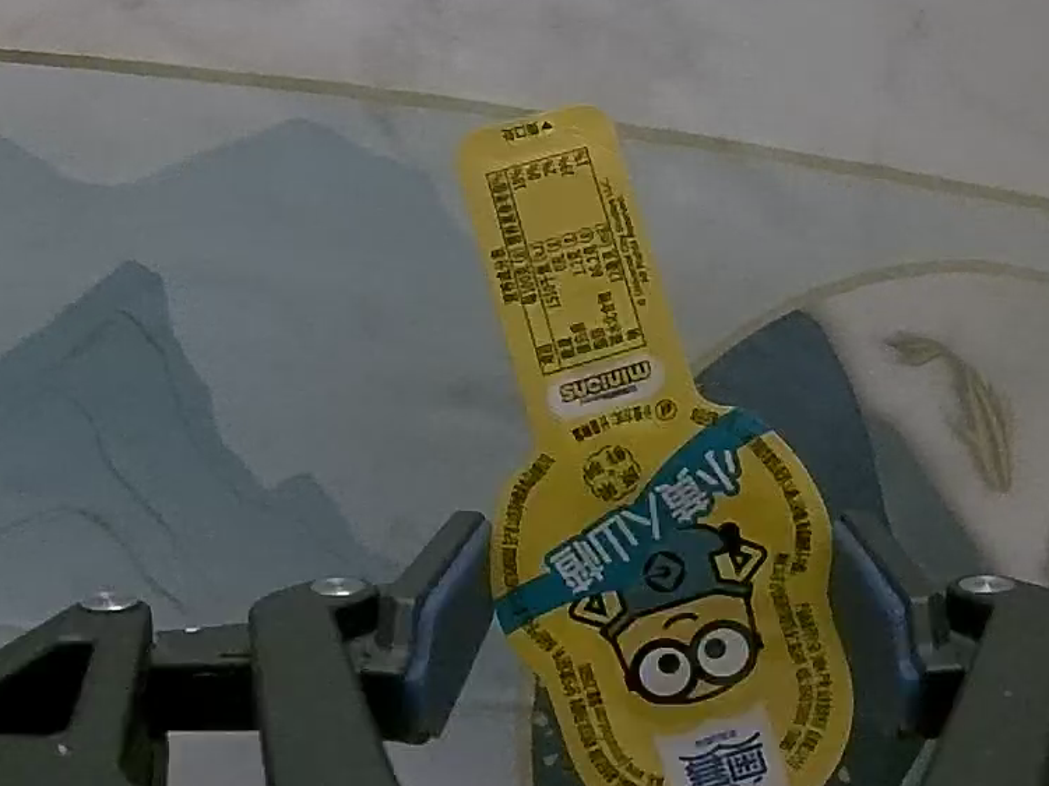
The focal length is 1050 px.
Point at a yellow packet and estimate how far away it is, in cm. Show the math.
Pixel: (661, 538)
Endpoints: (506, 491), (788, 448)
Apparent size = √((788 − 506)² + (491 − 448)²) = 285 px
Physical size ≈ 4.1 cm
Distance = focal length × physical size ÷ apparent size = 1050 × 4.1 ÷ 285 = 15.1 cm
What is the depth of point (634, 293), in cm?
15.3
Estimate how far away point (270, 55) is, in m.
0.235
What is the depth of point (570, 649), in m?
0.144
